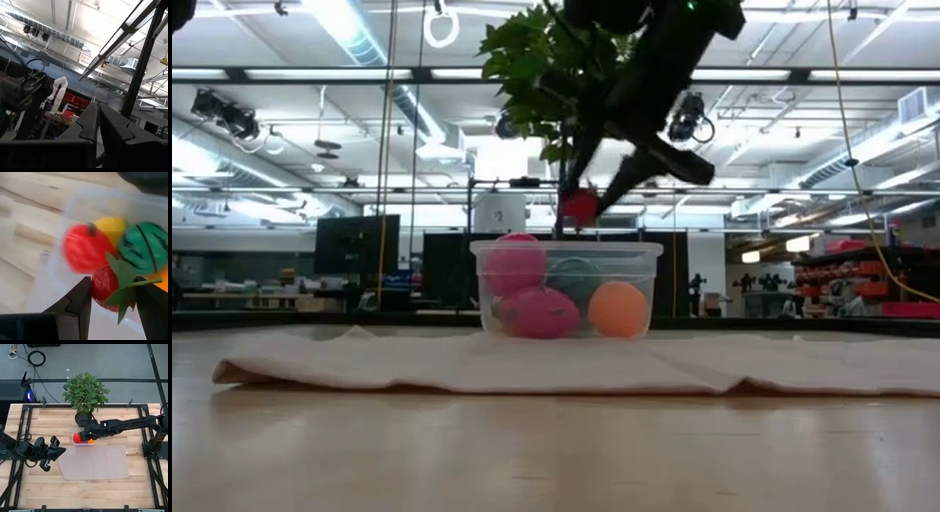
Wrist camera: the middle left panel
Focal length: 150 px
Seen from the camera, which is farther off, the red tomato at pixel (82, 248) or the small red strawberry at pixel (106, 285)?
The red tomato.

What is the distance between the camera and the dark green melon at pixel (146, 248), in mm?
142 mm.

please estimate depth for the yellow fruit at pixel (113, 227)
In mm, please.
198 mm.

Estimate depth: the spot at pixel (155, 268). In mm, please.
147 mm.

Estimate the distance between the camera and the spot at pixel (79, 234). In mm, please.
164 mm.

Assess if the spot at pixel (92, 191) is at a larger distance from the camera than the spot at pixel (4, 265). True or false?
False.

